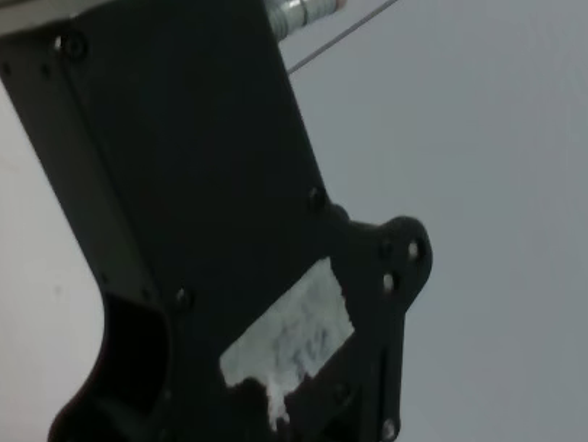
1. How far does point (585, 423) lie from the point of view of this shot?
Depth: 38.4 cm.
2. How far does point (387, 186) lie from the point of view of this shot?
Depth: 45.0 cm.
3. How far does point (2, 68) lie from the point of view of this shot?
Depth: 13.7 cm.
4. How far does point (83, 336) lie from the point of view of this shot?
Depth: 38.9 cm.
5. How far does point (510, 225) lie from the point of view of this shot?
Depth: 41.7 cm.
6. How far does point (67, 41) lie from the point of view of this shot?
Depth: 12.1 cm.
